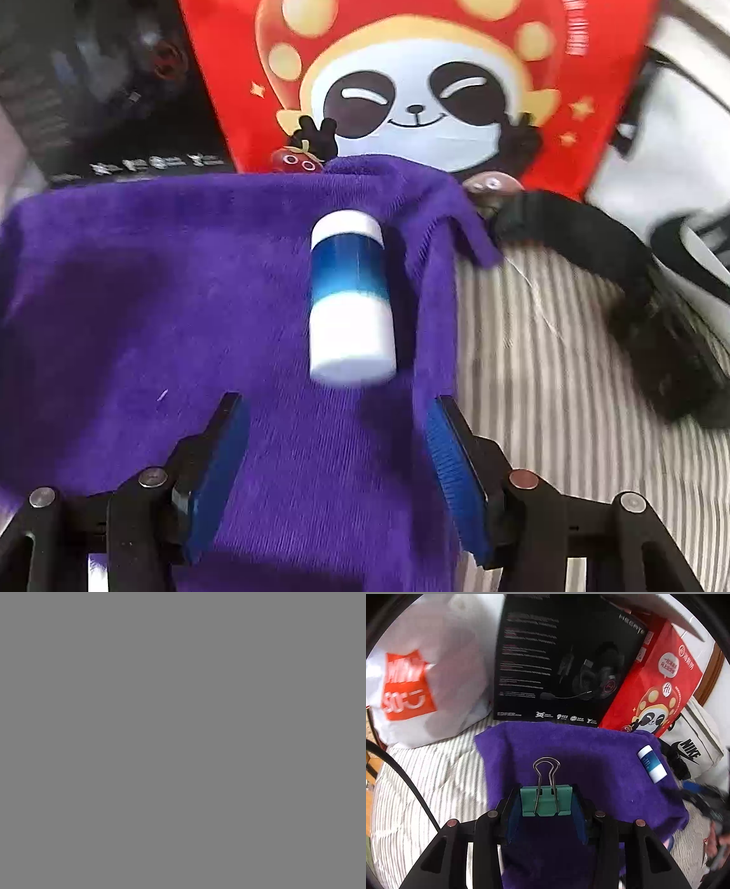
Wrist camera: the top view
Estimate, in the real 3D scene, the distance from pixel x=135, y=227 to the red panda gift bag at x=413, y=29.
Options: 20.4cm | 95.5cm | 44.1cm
20.4cm

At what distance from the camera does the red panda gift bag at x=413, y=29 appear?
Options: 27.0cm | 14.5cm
14.5cm

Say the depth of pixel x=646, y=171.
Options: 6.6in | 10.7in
6.6in

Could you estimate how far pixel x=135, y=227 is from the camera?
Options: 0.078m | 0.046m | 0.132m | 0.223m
0.223m

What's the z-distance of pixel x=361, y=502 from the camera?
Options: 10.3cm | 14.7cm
14.7cm

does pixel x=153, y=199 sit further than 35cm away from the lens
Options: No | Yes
No

